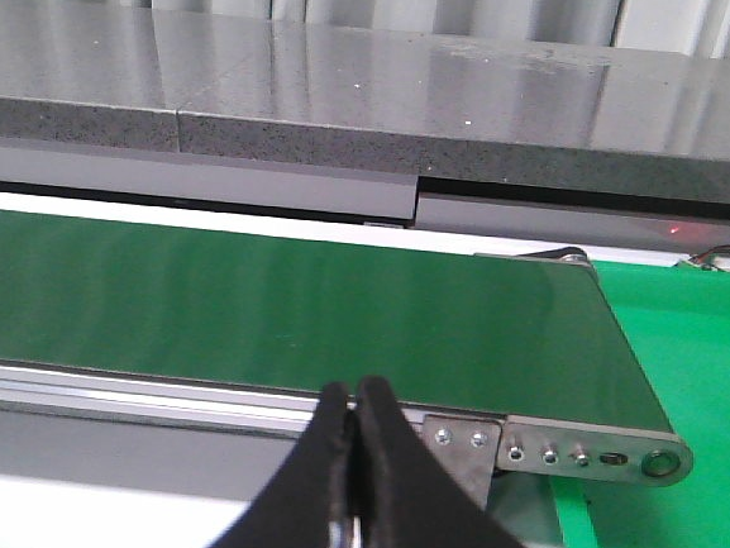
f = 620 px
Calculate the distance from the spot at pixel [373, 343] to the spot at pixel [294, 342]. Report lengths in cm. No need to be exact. About 4 cm apart.
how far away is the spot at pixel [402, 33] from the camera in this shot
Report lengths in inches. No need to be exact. 40 in, roughly.
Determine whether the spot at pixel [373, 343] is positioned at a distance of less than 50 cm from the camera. yes
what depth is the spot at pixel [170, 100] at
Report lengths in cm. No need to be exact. Roughly 57 cm from the viewpoint.
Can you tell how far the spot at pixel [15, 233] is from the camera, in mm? Roughly 387 mm.
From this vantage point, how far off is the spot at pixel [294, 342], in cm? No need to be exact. Roughly 31 cm from the viewpoint.
